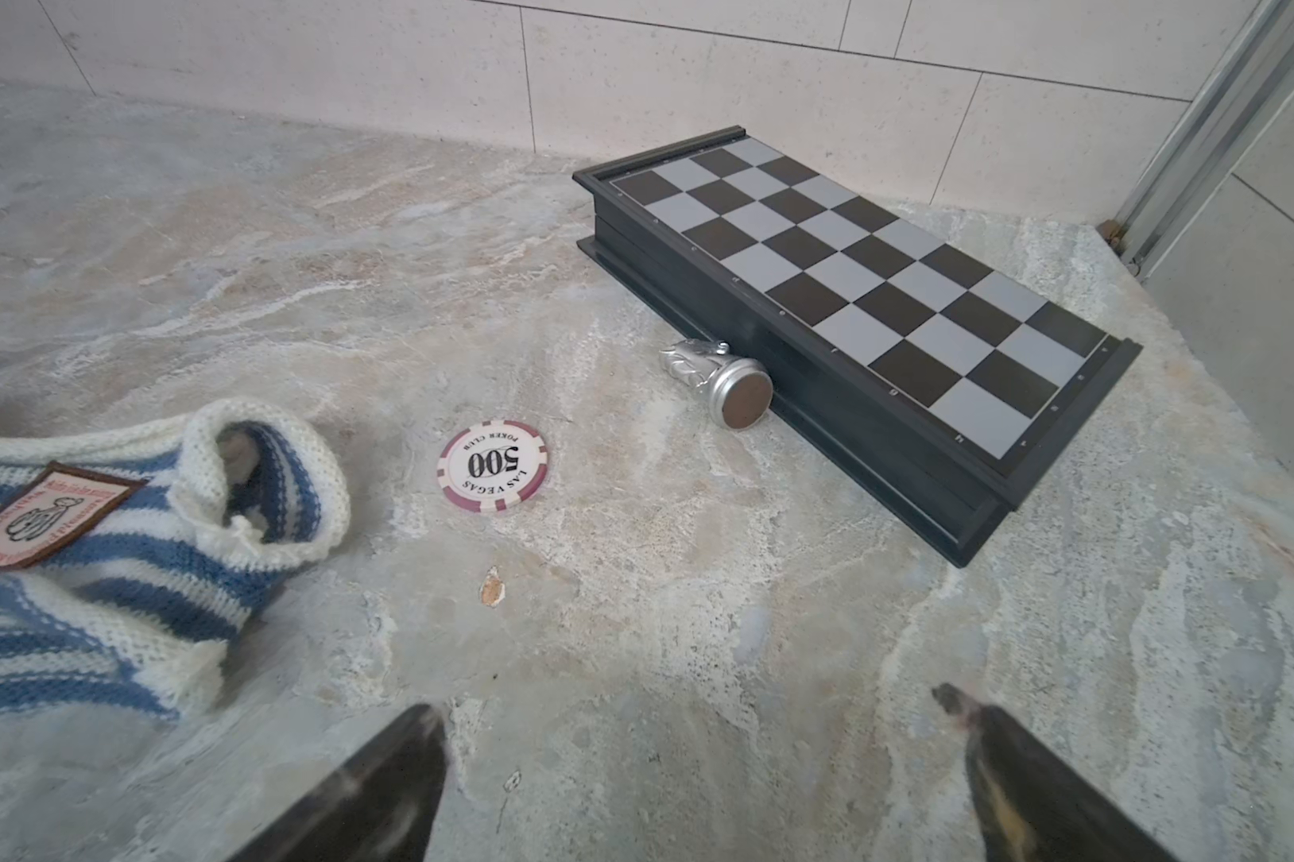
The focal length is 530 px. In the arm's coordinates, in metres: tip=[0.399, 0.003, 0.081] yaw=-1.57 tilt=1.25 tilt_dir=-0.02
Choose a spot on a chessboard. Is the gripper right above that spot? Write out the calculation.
Chessboard: at (989, 367)
Where the gripper would land: (666, 825)
Gap right in the image: about 0.123 m
Gap up in the image: about 0.137 m
Image right, in the arm's axes = (cos(yaw), sin(yaw)) = (cos(-1.57), sin(-1.57)) = (0.001, -1.000)
Image up, in the arm's axes = (-sin(yaw), cos(yaw)) = (1.000, 0.001)
Move = gap right * image right + gap up * image up = 0.123 * (0.001, -1.000) + 0.137 * (1.000, 0.001) = (0.137, -0.123) m
New position = tip + move = (0.399, 0.003) + (0.137, -0.123) = (0.536, -0.120) m
Distance to move = sqrt(0.137^2 + (-0.123)^2) = 0.184 m
Lined up (within 0.02 m)? 0.184 >= 0.02, so no
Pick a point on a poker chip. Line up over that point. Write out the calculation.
Poker chip: at (491, 469)
Where the gripper would land: (666, 825)
Gap right in the image: about -0.071 m
Gap up in the image: about 0.104 m
Image right, in the arm's axes = (cos(yaw), sin(yaw)) = (cos(-1.57), sin(-1.57)) = (0.001, -1.000)
Image up, in the arm's axes = (-sin(yaw), cos(yaw)) = (1.000, 0.001)
Move = gap right * image right + gap up * image up = -0.071 * (0.001, -1.000) + 0.104 * (1.000, 0.001) = (0.104, 0.071) m
New position = tip + move = (0.399, 0.003) + (0.104, 0.071) = (0.503, 0.074) m
Distance to move = sqrt(0.104^2 + 0.071^2) = 0.126 m
Lined up to begin with (within 0.02 m)? 0.126 >= 0.02, so no
